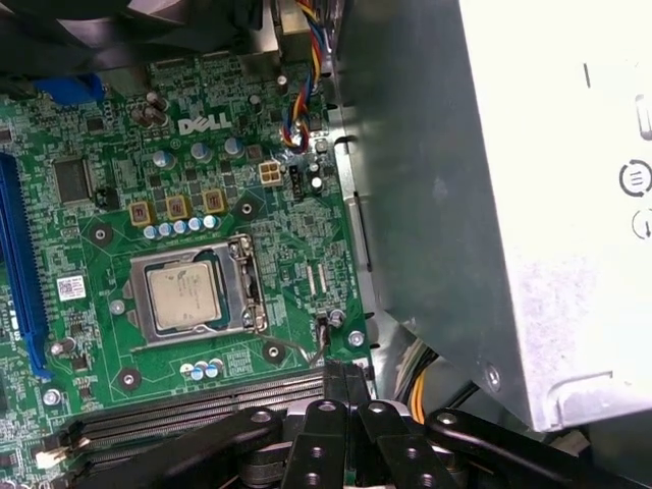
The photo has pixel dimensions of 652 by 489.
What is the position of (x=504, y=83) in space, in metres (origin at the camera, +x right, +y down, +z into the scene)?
(0.031, -0.029, 0.068)

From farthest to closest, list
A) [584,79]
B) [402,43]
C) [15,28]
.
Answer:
[15,28]
[402,43]
[584,79]

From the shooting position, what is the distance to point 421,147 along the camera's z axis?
0.10 meters

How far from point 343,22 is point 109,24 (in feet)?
0.30

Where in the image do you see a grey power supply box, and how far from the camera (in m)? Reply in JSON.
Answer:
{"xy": [529, 203], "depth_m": 0.069}

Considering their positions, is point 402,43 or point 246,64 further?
point 246,64

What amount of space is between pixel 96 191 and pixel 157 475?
15.5 centimetres

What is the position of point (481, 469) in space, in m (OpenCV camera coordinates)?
(0.037, 0.051, 0.094)

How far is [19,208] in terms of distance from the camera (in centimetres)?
19.6

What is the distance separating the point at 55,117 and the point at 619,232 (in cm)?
23.6

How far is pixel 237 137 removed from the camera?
20.5 cm

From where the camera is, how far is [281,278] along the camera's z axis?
20.8cm

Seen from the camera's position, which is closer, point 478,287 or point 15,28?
point 478,287

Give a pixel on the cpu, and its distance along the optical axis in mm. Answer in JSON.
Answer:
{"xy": [185, 294], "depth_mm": 199}

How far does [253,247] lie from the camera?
0.672 ft

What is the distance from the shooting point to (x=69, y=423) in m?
0.20

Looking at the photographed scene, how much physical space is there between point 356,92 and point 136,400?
18.5cm

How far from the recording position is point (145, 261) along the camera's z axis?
199 mm

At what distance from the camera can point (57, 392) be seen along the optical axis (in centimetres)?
20.2
